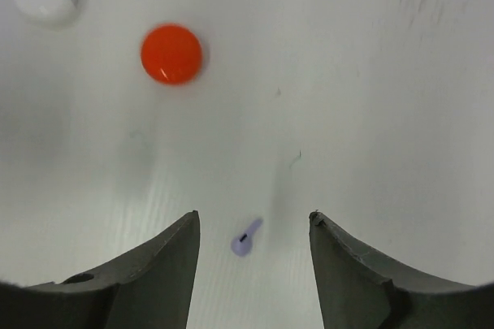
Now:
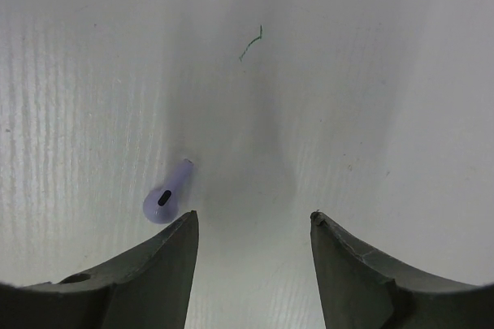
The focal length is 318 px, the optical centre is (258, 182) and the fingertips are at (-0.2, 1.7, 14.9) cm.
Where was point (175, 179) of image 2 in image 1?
[251, 228]
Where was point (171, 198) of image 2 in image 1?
[247, 238]
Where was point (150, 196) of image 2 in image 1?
[235, 239]
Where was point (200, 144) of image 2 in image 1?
[267, 209]
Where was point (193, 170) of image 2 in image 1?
[264, 223]
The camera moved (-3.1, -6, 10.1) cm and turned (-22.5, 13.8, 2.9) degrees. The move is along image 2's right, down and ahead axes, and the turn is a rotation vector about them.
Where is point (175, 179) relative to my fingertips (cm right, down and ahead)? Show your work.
Match in image 1: (251, 228)
Lens distortion: small
Without the rotation = (251, 228) rotated by (22.5, -13.8, -2.9) degrees = (170, 102)
Shift in y = 102 - 179 = -77 px
Pixels from centre = 102 - 182 = -80 px
Depth = (focal length * move down - pixels from centre * move ahead) / shift = (318 * (-6) - (-80) * 10.1) / (-77) = (-1908 - (-808)) / (-77) = -1100 / (-77) = 14.3 cm
Right of the camera = (x - centre x) * depth / focal length = (175 - 258) * 14.3 / 318 = -3.7 cm
Down from the camera = (y - centre y) * depth / focal length = (179 - 182) * 14.3 / 318 = -0.1 cm
Offset = (right, down, depth) - fingertips = (-3.7, -0.1, 14.3) - (-0.2, 1.7, 14.9) = (-3.5, -1.8, -0.6) cm
Is that point where the fingertips would close? maybe
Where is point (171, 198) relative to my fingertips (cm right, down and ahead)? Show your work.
Match in image 1: (247, 238)
Lens distortion: small
Without the rotation = (247, 238) rotated by (22.5, -13.8, -2.9) degrees = (166, 113)
Shift in y = 113 - 198 = -85 px
Pixels from centre = 113 - 182 = -69 px
Depth = (focal length * move down - pixels from centre * move ahead) / shift = (318 * (-6) - (-69) * 10.1) / (-85) = (-1908 - (-696.9)) / (-85) = -1211.1 / (-85) = 14.2 cm
Right of the camera = (x - centre x) * depth / focal length = (171 - 258) * 14.2 / 318 = -3.9 cm
Down from the camera = (y - centre y) * depth / focal length = (198 - 182) * 14.2 / 318 = 0.7 cm
Offset = (right, down, depth) - fingertips = (-3.9, 0.7, 14.2) - (-0.2, 1.7, 14.9) = (-3.7, -1.0, -0.7) cm
Is that point where the fingertips would close? maybe
